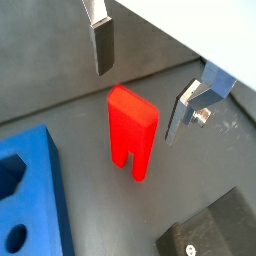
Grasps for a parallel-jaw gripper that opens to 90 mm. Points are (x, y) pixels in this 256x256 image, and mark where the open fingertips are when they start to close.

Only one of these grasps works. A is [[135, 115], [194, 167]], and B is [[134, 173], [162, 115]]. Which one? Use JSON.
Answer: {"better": "B", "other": "finger_hits_object"}

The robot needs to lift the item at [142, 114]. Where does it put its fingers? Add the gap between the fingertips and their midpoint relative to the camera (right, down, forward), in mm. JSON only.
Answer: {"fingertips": [[100, 107], [165, 157]], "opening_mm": 87, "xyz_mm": [6, 1, 176]}

